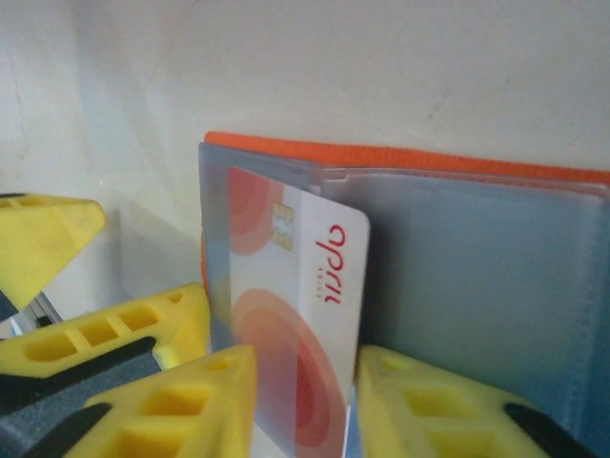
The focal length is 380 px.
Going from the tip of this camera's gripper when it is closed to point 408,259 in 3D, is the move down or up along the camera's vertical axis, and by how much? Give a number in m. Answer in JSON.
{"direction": "up", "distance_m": 0.027}

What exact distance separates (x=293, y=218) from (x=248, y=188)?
0.021 m

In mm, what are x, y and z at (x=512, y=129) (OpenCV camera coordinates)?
(38, -18, 67)

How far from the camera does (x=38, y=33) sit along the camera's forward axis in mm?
234

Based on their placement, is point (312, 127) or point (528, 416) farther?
point (312, 127)

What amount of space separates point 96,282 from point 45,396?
0.192 metres

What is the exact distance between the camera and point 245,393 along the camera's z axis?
0.075m

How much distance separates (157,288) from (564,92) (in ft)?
0.583

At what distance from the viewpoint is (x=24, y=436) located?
8.0 centimetres

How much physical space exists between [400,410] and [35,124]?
0.328m

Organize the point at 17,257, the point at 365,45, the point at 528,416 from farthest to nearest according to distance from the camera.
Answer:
the point at 17,257
the point at 365,45
the point at 528,416

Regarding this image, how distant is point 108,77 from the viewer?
0.585ft

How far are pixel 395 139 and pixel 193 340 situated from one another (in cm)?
8.7

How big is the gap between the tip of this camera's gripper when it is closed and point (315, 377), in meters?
0.005

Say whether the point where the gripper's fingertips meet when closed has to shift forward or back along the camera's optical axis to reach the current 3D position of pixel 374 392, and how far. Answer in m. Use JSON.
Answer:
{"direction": "back", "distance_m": 0.022}

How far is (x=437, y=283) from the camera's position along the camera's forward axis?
0.077 metres

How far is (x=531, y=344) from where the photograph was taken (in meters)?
0.068

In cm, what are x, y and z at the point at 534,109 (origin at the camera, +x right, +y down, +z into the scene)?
(4.0, -2.1, 6.4)

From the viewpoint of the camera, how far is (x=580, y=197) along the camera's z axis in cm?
5.9

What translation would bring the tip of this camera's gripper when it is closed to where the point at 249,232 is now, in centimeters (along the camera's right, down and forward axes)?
(-1.7, -3.3, 1.6)

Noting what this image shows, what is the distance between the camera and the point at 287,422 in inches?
4.37

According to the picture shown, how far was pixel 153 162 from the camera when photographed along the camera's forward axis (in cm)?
16.3

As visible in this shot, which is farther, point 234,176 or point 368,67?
point 234,176

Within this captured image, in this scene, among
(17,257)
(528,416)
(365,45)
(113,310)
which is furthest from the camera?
(17,257)

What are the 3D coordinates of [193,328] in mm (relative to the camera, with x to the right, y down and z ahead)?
(-36, 32, 122)

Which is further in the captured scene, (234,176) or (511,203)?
(234,176)

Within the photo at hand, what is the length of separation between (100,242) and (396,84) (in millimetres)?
215
